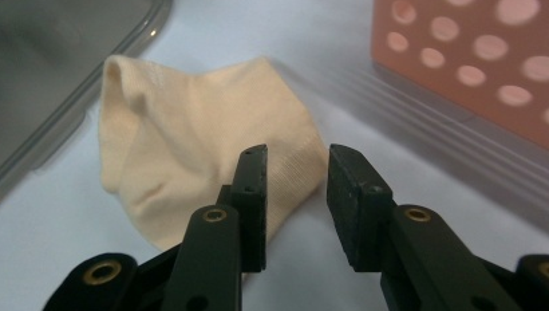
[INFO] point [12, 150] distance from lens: 16.8 centimeters
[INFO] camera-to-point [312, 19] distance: 15.9 centimeters
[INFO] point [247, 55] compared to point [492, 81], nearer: point [492, 81]
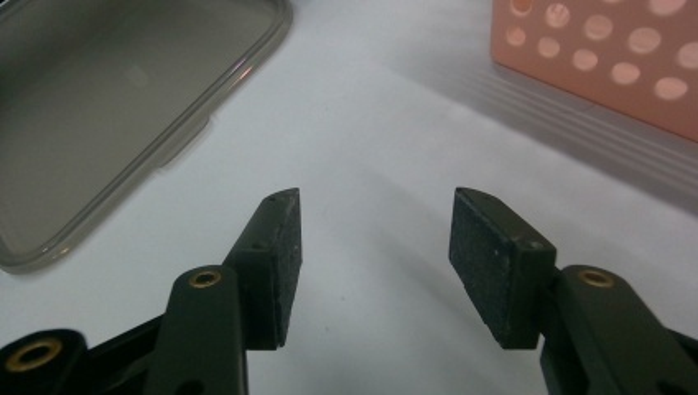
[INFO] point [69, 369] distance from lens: 5.2 centimeters
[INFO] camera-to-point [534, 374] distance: 12.0 centimeters
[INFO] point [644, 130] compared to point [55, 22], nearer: point [644, 130]
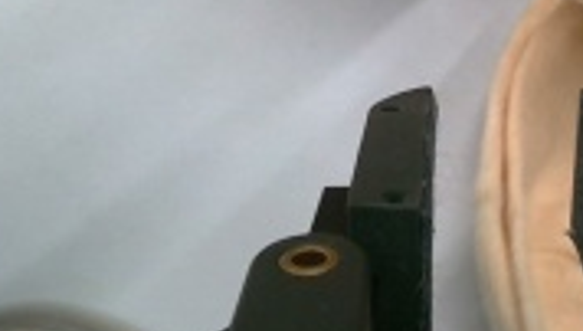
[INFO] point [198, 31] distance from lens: 17.6 centimeters
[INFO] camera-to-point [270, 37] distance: 17.6 centimeters
